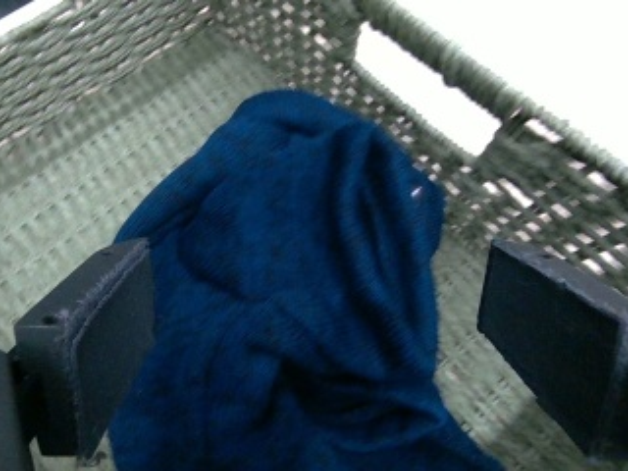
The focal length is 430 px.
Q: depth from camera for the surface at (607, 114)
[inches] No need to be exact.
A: 12 in
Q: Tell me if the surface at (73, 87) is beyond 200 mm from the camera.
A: yes
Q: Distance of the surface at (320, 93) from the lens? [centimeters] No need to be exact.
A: 27 cm
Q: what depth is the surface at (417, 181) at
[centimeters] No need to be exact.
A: 16 cm
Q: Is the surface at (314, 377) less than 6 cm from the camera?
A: no
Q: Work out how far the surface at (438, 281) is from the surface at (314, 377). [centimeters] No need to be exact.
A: 14 cm
